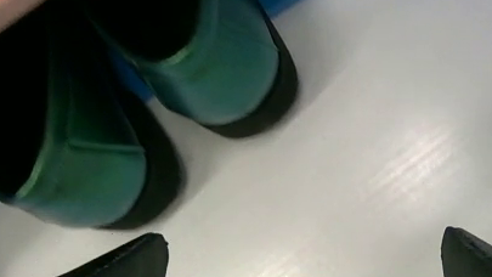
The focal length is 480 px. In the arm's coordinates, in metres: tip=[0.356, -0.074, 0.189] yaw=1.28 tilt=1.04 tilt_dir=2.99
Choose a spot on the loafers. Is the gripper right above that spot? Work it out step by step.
Loafers: pixel (214, 55)
Going straight down, the gripper lands at: (370, 246)
Gap right in the image ≈ -0.057 m
Gap up in the image ≈ 0.088 m
Image right, in the arm's axes = (cos(yaw), sin(yaw)) = (cos(1.28), sin(1.28)) = (0.287, 0.958)
Image up, in the arm's axes = (-sin(yaw), cos(yaw)) = (-0.958, 0.287)
Move = gap right × image right + gap up × image up = -0.057 × (0.287, 0.958) + 0.088 × (-0.958, 0.287) = (-0.101, -0.029) m
Goal = tip + move = (0.356, -0.074) + (-0.101, -0.029) = (0.255, -0.103) m
Length of the move = √((-0.101)² + (-0.029)²) = 0.105 m
Lined up (within 0.02 m)? 0.105 ≥ 0.02, so no
